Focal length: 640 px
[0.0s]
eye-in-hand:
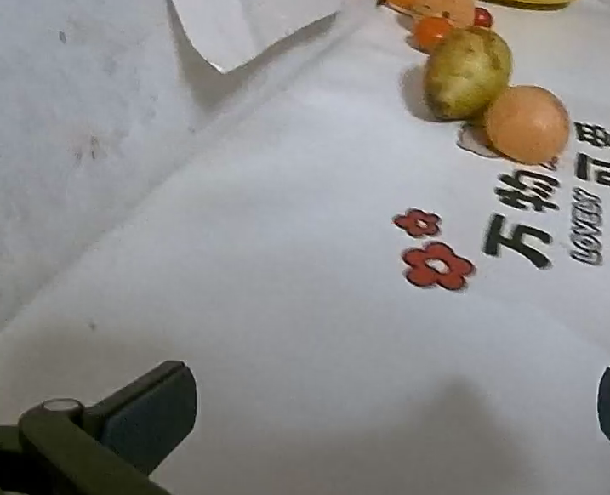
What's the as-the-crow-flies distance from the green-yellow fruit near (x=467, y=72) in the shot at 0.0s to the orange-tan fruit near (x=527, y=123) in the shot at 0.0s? Approx. 4.9 cm
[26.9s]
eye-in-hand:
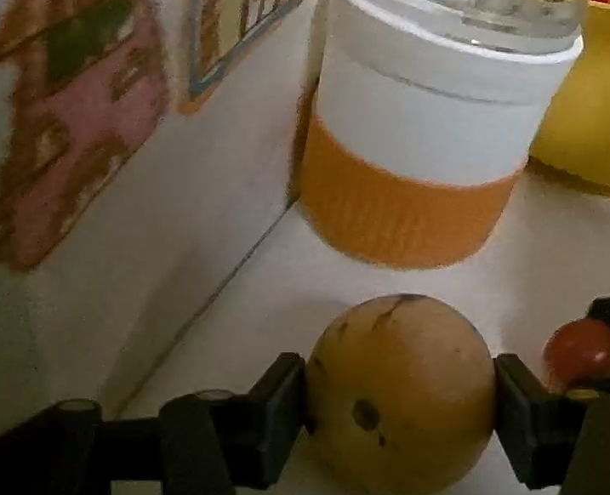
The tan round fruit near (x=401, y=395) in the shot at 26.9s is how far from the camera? Approx. 13.0 cm
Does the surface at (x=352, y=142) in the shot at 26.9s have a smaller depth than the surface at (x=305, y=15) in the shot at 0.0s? Yes
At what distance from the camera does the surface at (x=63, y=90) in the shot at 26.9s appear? Approx. 8.9 cm
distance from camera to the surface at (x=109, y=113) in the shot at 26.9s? Approx. 10.3 cm
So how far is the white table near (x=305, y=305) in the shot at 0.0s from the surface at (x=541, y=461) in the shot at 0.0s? Approx. 10.5 cm
